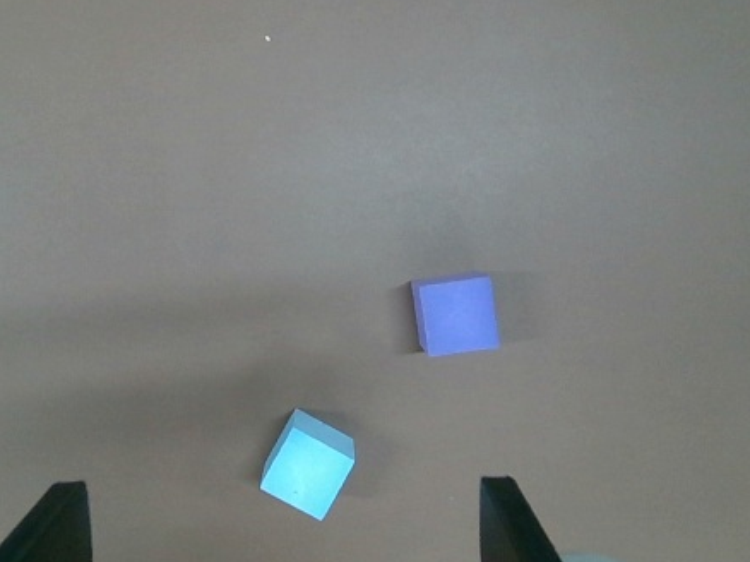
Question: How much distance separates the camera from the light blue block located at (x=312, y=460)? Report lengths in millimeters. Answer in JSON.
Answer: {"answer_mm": 553}

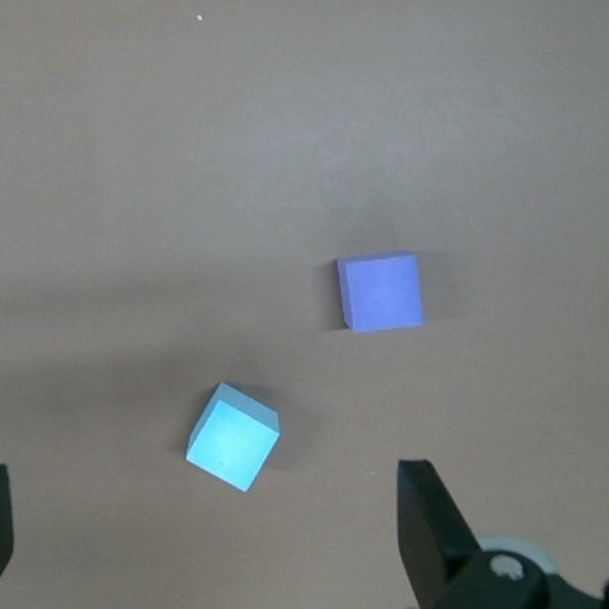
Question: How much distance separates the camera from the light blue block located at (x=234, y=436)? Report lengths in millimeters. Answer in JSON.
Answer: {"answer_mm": 557}

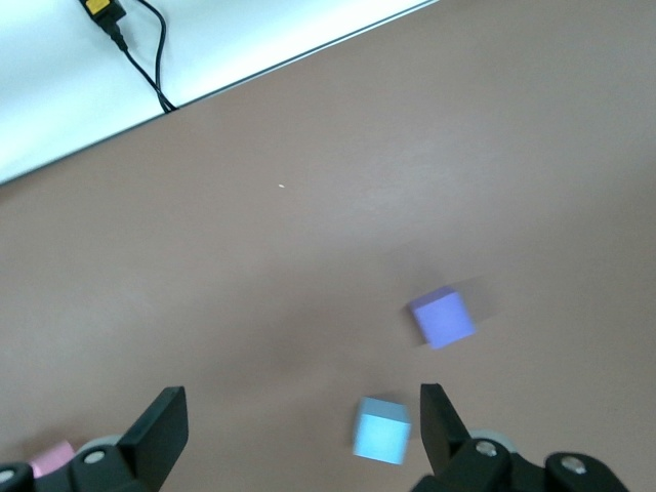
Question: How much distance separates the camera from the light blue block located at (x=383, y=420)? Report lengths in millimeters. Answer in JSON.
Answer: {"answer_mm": 533}

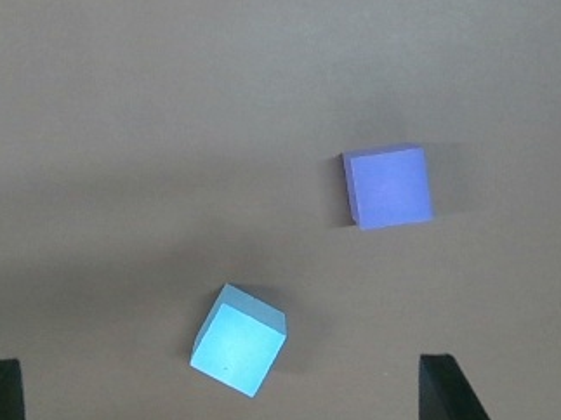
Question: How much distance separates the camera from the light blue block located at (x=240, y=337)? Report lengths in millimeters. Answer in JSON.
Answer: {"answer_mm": 550}

